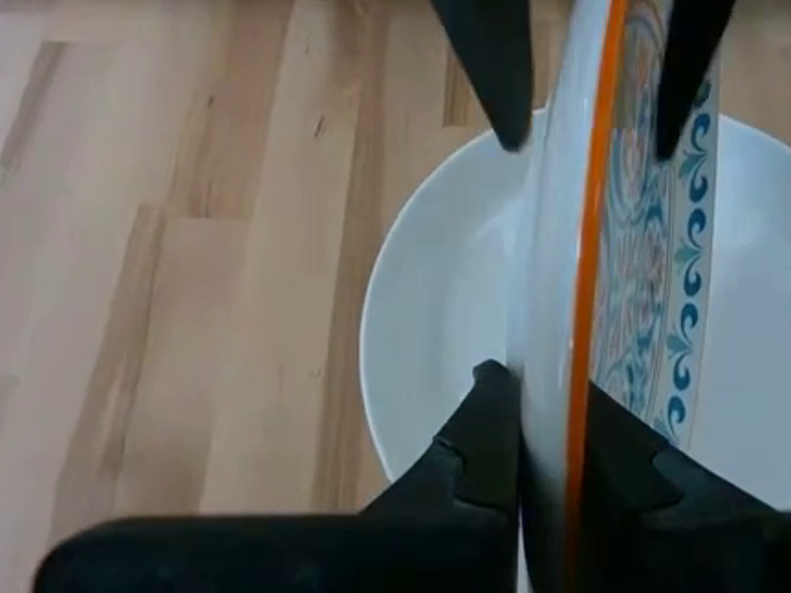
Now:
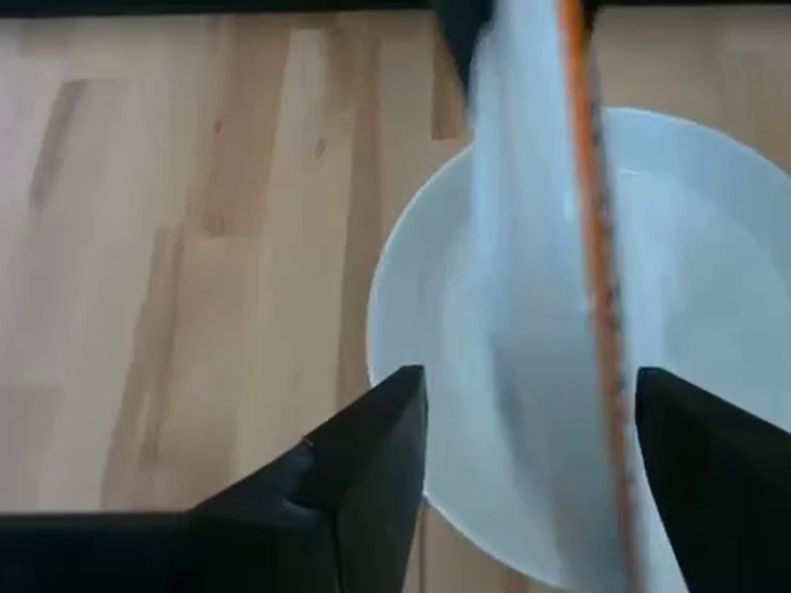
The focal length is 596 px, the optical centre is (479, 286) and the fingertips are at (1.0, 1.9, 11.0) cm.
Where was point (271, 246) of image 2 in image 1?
[261, 232]
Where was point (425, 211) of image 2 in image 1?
[432, 202]
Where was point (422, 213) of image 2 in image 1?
[428, 203]
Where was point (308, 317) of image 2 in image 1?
[296, 313]
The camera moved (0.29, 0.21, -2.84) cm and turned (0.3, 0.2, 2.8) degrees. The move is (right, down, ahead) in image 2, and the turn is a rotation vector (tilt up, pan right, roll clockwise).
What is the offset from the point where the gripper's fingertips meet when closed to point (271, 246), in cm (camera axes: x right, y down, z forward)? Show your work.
In image 1: (261, 232)
Lens distortion: small
Corrected for the turn = (261, 232) rotated by (-0.3, -0.2, -2.8) degrees = (256, 246)
Shift in x = 256 - 271 = -15 px
Pixels from centre = 256 - 479 = -223 px
Depth = (focal length * move right - pixels from centre * move ahead) / shift = (596 * 0.29 - (-223) * (-2.84)) / (-15) = (172.84 - 633.32) / (-15) = -460.48 / (-15) = 30.7 cm
Right of the camera = (x - centre x) * depth / focal length = (271 - 479) * 30.7 / 596 = -10.7 cm
Down from the camera = (y - centre y) * depth / focal length = (246 - 286) * 30.7 / 596 = -2.1 cm
From the fingertips = (right, down, depth) - fingertips = (-10.7, -2.1, 30.7) - (1.0, 1.9, 11.0) = (-11.7, -4.0, 19.7) cm
Between the fingers? no
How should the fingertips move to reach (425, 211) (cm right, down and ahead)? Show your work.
In image 1: (432, 202)
Lens distortion: small
Corrected for the turn = (432, 202) rotated by (-0.3, -0.2, -2.8) degrees = (426, 208)
Shift in y = 208 - 211 = -3 px, too small to triangulate
Depth ~ 28.7 cm
Right of the camera = (x - centre x) * depth / focal length = (425 - 479) * 28.7 / 596 = -2.6 cm
Down from the camera = (y - centre y) * depth / focal length = (211 - 286) * 28.7 / 596 = -3.6 cm
From the fingertips = (right, down, depth) - fingertips = (-2.6, -3.6, 28.7) - (1.0, 1.9, 11.0) = (-3.6, -5.5, 17.7) cm
Between the fingers? no
